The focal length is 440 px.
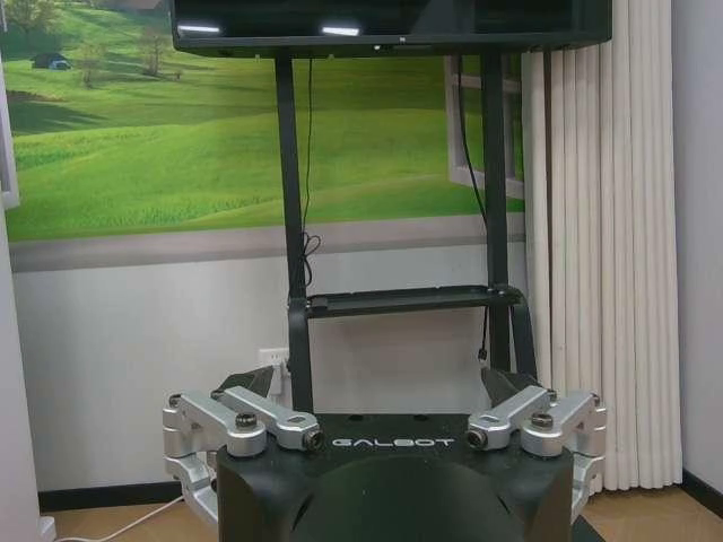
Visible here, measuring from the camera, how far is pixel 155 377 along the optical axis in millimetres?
1235

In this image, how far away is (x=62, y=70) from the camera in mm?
1147

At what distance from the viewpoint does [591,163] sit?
3.585 ft

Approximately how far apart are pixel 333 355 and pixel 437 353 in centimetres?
29.6

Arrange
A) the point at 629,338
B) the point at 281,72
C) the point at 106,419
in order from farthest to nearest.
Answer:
the point at 106,419
the point at 629,338
the point at 281,72

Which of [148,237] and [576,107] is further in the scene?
[148,237]

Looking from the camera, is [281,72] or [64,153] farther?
[64,153]

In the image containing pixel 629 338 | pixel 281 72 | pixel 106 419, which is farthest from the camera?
pixel 106 419

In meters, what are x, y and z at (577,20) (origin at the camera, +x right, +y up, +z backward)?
(0.492, 0.564, -0.975)

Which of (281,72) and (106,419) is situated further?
(106,419)

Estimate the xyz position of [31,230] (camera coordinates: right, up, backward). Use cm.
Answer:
(-87.8, 11.5, -117.8)

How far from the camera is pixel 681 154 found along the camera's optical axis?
1.109m

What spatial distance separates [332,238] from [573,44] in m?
0.740

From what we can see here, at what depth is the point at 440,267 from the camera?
1247 millimetres

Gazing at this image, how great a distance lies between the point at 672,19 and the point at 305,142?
3.204 ft

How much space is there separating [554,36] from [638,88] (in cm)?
28.1

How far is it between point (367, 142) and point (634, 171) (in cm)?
67.9

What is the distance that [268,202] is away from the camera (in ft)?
3.953

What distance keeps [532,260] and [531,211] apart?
0.410 feet

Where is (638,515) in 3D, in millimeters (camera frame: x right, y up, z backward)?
(707, -608, -1097)

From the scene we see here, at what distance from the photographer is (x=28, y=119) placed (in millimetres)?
1152

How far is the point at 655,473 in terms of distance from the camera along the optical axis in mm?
1155

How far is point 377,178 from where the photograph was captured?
1214 mm
